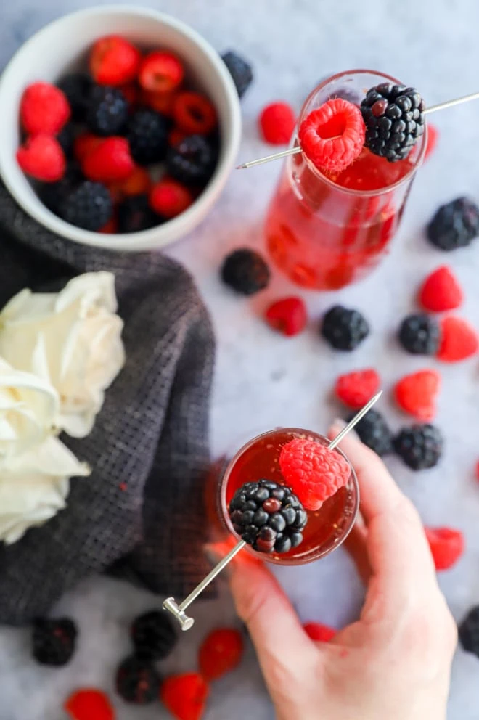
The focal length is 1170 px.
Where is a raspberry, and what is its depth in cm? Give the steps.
Position in the image: (333, 135)
Opposite edges: (320, 168), (346, 100)
Span in pixels = sqrt((346 - 320)^2 + (168 - 100)^2) = 73 px
Physical span ≈ 2.4 cm
Depth = focal length * physical span / span in pixels = 1170 * 2.4 / 73 = 38.5 cm
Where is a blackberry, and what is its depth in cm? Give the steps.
Position in the image: (392, 120)
Opposite edges: (392, 162), (393, 85)
Span in pixels = sqrt((393 - 392)^2 + (162 - 85)^2) = 77 px
Physical span ≈ 2.5 cm
Depth = focal length * physical span / span in pixels = 1170 * 2.5 / 77 = 38.0 cm
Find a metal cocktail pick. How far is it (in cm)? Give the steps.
Position in the image: (242, 544)
Opposite edges: (176, 618), (381, 390)
Span in pixels = sqrt((381 - 176)^2 + (618 - 390)^2) = 307 px
Physical span ≈ 9.4 cm
Depth = focal length * physical span / span in pixels = 1170 * 9.4 / 307 = 35.8 cm
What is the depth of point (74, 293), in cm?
44.0
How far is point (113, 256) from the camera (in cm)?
45.6
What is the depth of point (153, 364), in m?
0.457
